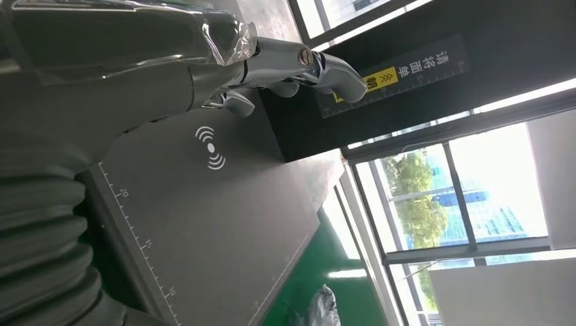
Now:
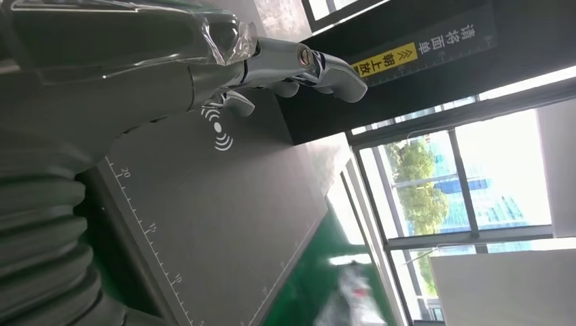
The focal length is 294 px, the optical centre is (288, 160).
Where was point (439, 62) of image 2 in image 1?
[417, 84]
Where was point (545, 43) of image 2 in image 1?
[512, 68]
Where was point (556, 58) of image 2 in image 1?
[522, 81]
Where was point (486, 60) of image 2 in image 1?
[461, 82]
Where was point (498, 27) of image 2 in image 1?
[470, 53]
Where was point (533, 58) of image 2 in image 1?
[502, 81]
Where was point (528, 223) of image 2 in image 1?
[528, 235]
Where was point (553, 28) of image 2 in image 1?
[517, 54]
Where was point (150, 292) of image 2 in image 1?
[145, 304]
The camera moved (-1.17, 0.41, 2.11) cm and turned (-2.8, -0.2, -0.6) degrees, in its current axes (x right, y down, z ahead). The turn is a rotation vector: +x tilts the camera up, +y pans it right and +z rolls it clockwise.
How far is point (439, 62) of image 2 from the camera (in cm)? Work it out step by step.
In image 1: (417, 84)
Lens distortion: small
Corrected for the turn = (417, 84) rotated by (2.8, 0.2, 0.6) degrees = (421, 70)
Shift in x = 421 − 439 = -18 px
Pixels from centre = 421 − 288 = 133 px
Depth = (focal length × move right − pixels from centre × move ahead) ÷ shift = (294 × (-1.17) − 133 × 2.11) ÷ (-18) = (-343.98 − 280.63) ÷ (-18) = -624.61 ÷ (-18) = 34.7 cm
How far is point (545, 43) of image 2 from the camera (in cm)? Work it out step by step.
In image 1: (512, 68)
Lens distortion: small
Corrected for the turn = (512, 68) rotated by (2.8, 0.2, 0.6) degrees = (518, 54)
Shift in x = 518 − 545 = -27 px
Pixels from centre = 518 − 288 = 230 px
Depth = (focal length × move right − pixels from centre × move ahead) ÷ shift = (294 × (-1.17) − 230 × 2.11) ÷ (-27) = (-343.98 − 485.3) ÷ (-27) = -829.28 ÷ (-27) = 30.7 cm
